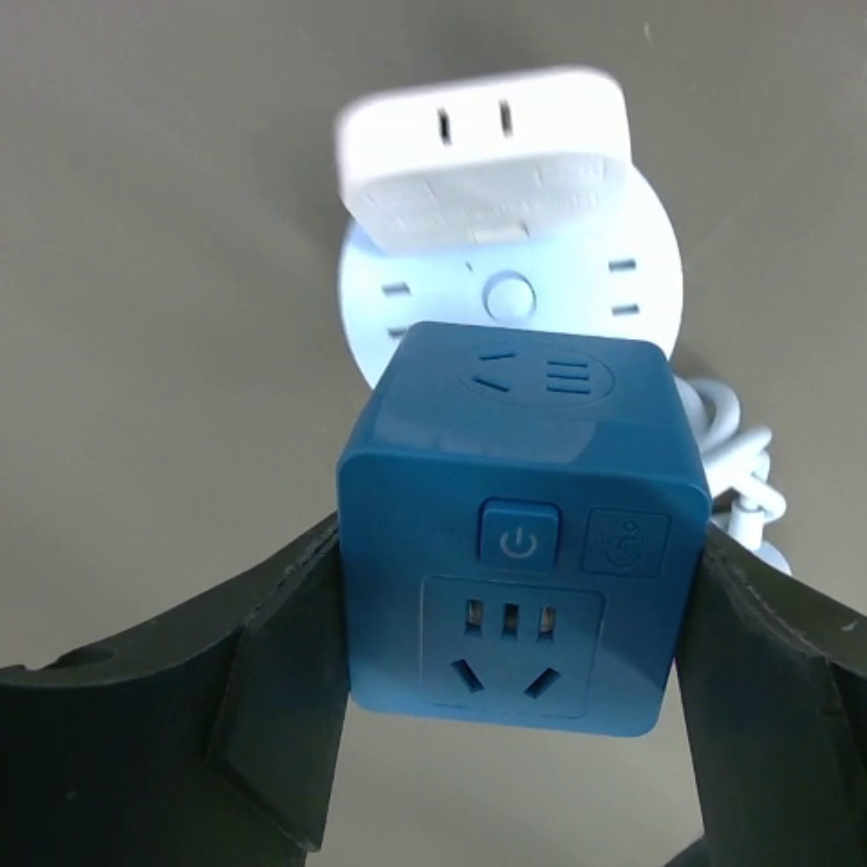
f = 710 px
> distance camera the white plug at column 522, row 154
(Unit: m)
0.14 m
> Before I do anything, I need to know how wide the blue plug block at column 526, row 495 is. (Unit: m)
0.06 m
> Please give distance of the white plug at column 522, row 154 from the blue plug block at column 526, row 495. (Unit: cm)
7 cm
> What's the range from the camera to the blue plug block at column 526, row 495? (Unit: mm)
107 mm
